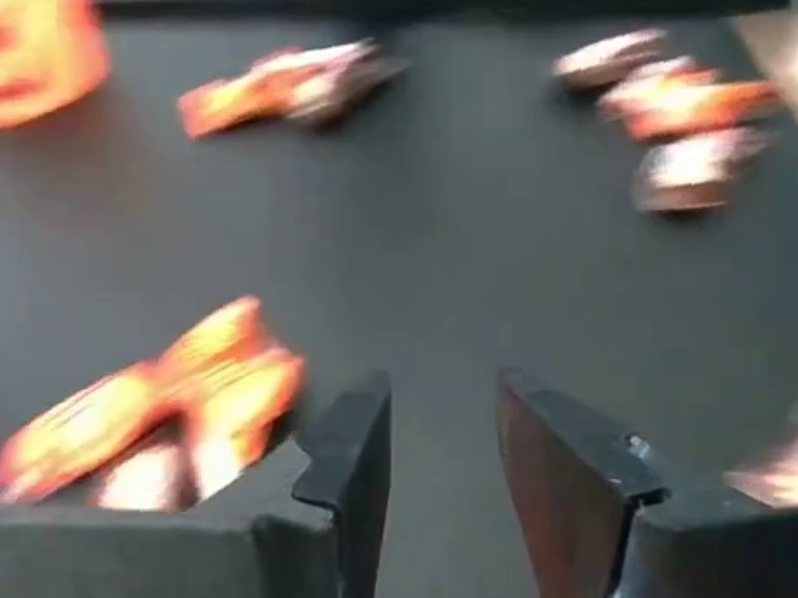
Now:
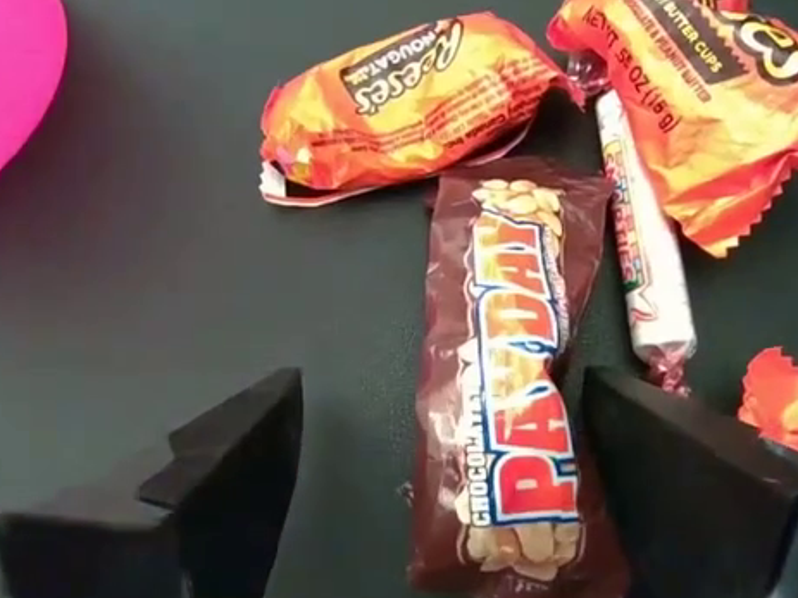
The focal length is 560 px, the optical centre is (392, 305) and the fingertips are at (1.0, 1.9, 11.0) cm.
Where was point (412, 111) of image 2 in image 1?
[88, 434]
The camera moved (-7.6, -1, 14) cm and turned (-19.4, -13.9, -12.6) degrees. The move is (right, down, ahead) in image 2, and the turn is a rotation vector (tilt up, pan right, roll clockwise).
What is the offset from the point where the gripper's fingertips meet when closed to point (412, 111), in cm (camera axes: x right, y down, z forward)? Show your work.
Match in image 1: (88, 434)
Lens distortion: small
Corrected for the turn = (88, 434) rotated by (19.4, 13.9, 12.6) degrees = (248, 191)
Shift in x = 248 - 412 = -164 px
Pixels from centre = 248 - 392 = -144 px
Depth = (focal length * move right - pixels from centre * move ahead) / shift = (560 * (-7.6) - (-144) * 14) / (-164) = (-4256 - (-2016)) / (-164) = -2240 / (-164) = 13.7 cm
Right of the camera = (x - centre x) * depth / focal length = (412 - 392) * 13.7 / 560 = 0.5 cm
Down from the camera = (y - centre y) * depth / focal length = (111 - 305) * 13.7 / 560 = -4.7 cm
From the fingertips = (right, down, depth) - fingertips = (0.5, -4.7, 13.7) - (1.0, 1.9, 11.0) = (-0.5, -6.6, 2.7) cm
If I closed now, would that point be between the fingertips? no
